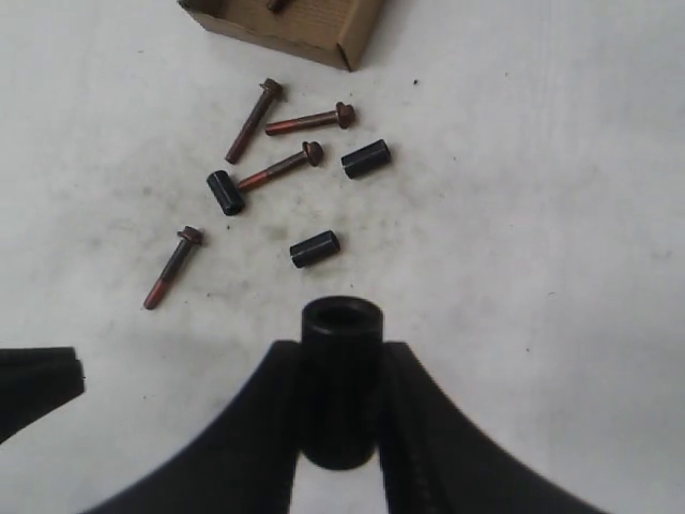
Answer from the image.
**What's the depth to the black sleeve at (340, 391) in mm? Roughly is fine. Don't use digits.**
one hundred six millimetres

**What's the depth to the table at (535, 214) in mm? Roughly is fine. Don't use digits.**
three hundred fifty millimetres

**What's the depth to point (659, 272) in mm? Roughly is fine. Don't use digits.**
three hundred twenty-three millimetres

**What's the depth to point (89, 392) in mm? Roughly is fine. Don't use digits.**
four hundred thirty-three millimetres

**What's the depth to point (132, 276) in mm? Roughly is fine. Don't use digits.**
four hundred forty millimetres

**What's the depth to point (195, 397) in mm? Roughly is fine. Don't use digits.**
four hundred three millimetres

